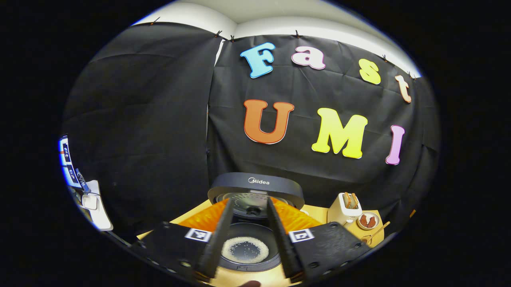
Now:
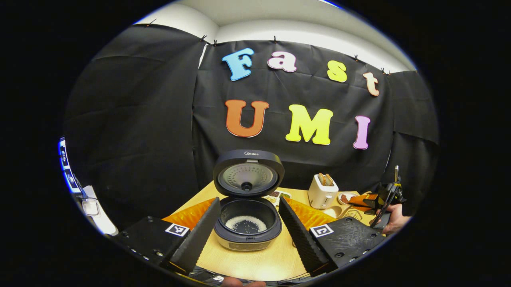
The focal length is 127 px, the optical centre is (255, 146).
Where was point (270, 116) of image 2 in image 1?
[294, 121]
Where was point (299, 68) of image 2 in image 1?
[328, 65]
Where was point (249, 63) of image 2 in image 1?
[270, 59]
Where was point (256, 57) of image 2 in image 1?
[278, 53]
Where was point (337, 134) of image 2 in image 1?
[371, 146]
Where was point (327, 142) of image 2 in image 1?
[359, 155]
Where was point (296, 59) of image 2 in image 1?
[323, 55]
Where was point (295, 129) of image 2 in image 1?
[324, 138]
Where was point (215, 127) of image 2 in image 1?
[232, 130]
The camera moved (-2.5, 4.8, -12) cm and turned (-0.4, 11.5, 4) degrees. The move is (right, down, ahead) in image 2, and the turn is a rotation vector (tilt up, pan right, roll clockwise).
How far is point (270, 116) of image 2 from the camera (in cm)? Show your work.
Match in image 1: (294, 121)
Lens distortion: small
With the camera's turn undone = (294, 121) rotated by (0.4, -11.5, -4) degrees = (266, 119)
Shift in x = 266 − 270 = -4 px, too small to triangulate
Depth ≈ 84.9 cm
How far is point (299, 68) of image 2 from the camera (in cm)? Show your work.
Match in image 1: (328, 65)
Lens distortion: too large to triangulate
Depth ≈ 73.2 cm
